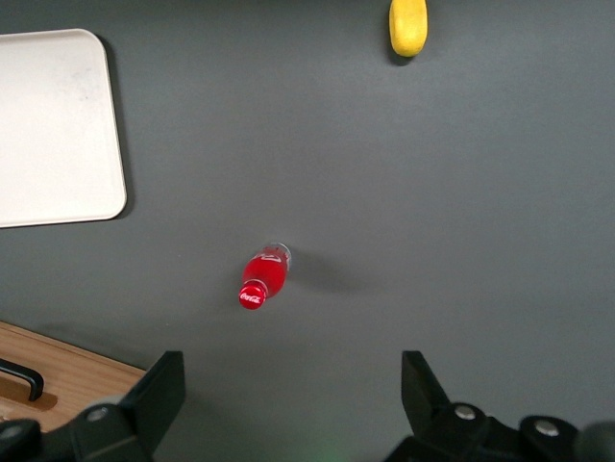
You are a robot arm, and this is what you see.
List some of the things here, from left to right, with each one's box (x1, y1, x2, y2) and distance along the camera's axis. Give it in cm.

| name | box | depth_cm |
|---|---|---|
| white tray | [0, 29, 126, 227] | 55.5 |
| red coca-cola bottle | [238, 243, 291, 310] | 43.5 |
| yellow object | [389, 0, 428, 58] | 48.7 |

